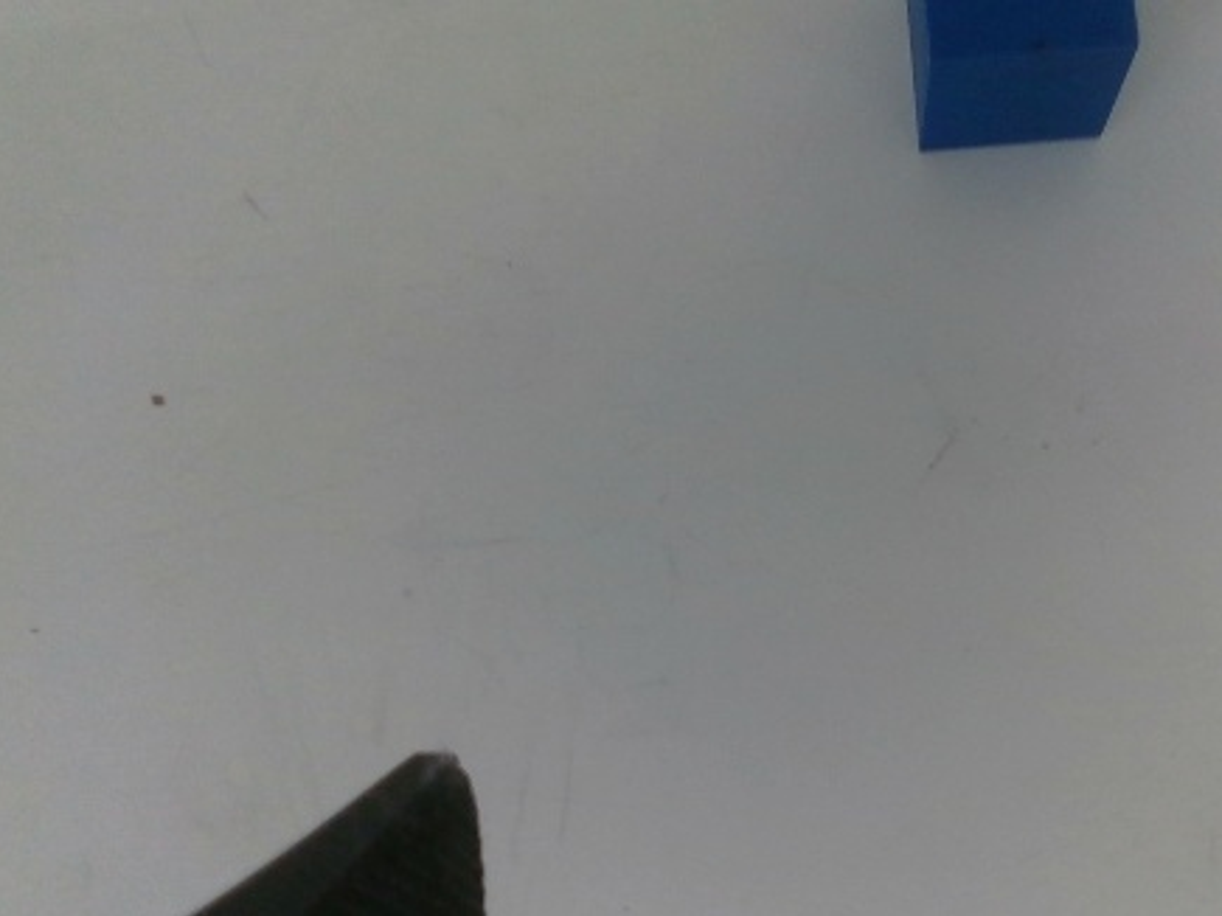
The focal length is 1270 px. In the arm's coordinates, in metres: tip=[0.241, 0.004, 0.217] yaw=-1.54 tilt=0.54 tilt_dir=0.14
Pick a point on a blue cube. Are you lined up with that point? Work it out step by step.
Blue cube: pixel (1018, 60)
Where the gripper would land: (878, 772)
Gap right in the image ~ 0.035 m
Gap up in the image ~ 0.172 m
Image right, in the arm's axes = (cos(yaw), sin(yaw)) = (cos(-1.54), sin(-1.54)) = (0.031, -1.000)
Image up, in the arm's axes = (-sin(yaw), cos(yaw)) = (1.000, 0.031)
Move = gap right * image right + gap up * image up = 0.035 * (0.031, -1.000) + 0.172 * (1.000, 0.031) = (0.173, -0.030) m
New position = tip + move = (0.241, 0.004) + (0.173, -0.030) = (0.414, -0.026) m
Length of the move = sqrt(0.173**2 + (-0.030)**2) = 0.176 m
Lined up (within 0.02 m)? 0.176 >= 0.02, so no
